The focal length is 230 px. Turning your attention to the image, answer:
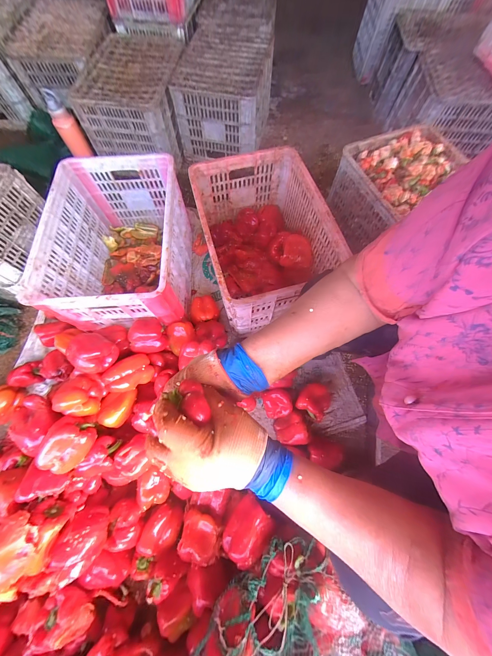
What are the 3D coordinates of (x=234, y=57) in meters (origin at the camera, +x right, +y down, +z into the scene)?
(-0.043, -1.020, 0.871)

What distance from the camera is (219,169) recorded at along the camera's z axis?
745 millimetres

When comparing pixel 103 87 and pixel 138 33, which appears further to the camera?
pixel 138 33

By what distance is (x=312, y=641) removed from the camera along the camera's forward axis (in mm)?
394

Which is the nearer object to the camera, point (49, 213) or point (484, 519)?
point (484, 519)

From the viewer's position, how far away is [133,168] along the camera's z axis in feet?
2.432

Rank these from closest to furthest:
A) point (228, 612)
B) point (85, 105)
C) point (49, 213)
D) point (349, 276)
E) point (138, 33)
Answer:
point (349, 276) → point (228, 612) → point (49, 213) → point (85, 105) → point (138, 33)

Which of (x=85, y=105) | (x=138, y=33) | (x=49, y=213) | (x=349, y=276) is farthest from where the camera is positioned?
(x=138, y=33)

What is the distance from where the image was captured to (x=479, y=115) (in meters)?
0.924

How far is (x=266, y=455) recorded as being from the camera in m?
0.244

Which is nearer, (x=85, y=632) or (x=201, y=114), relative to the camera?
(x=85, y=632)

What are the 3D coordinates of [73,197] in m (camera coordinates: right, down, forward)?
(-0.553, -0.418, 0.738)

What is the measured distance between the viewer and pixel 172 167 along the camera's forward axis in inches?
28.33

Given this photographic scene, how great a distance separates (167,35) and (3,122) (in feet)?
3.016

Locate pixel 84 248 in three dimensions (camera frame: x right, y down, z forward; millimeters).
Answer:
(-548, -269, 784)

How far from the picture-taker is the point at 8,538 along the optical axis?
0.453 meters

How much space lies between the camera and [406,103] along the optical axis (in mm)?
1056

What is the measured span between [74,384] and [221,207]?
747 mm

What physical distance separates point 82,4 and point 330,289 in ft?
5.780

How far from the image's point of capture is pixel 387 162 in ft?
2.466

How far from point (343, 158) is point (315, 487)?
37.44 inches

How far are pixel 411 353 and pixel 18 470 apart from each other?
2.843 feet

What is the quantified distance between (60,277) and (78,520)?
24.73 inches
